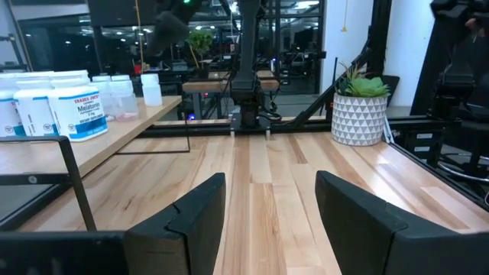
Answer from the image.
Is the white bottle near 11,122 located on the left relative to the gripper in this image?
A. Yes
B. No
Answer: A.
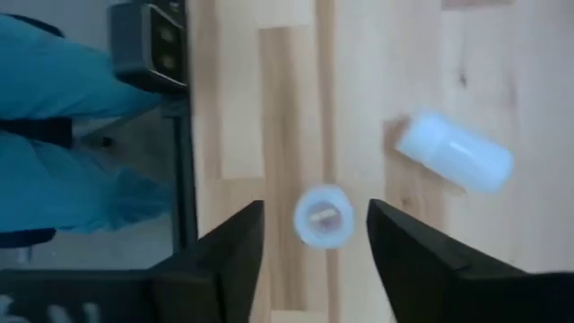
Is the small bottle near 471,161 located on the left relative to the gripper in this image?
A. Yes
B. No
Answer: B.
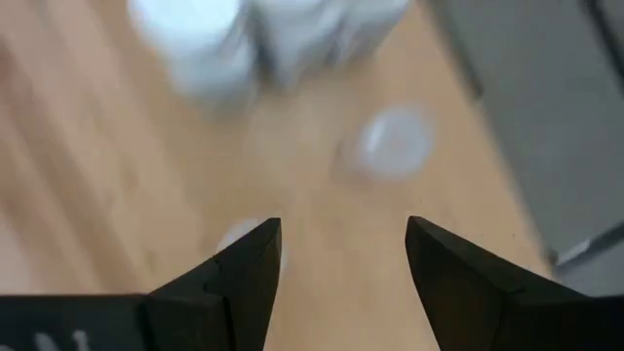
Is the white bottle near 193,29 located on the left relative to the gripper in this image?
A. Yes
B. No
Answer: A.
